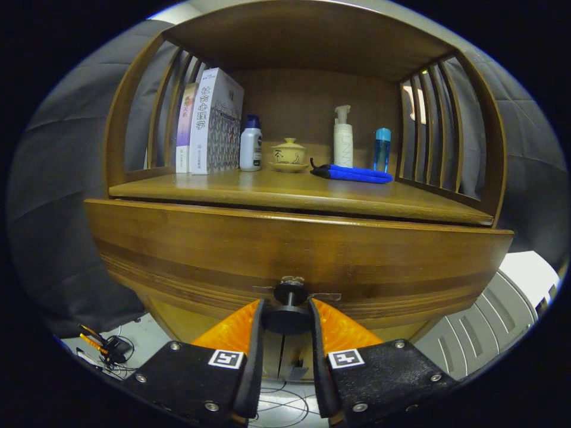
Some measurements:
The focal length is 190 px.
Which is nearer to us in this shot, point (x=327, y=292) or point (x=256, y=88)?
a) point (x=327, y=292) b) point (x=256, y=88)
a
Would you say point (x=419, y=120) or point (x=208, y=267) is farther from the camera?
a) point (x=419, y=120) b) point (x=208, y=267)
a
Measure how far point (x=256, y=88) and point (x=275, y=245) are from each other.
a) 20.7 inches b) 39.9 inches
a
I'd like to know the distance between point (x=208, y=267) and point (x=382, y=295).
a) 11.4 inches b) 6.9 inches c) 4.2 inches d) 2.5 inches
b
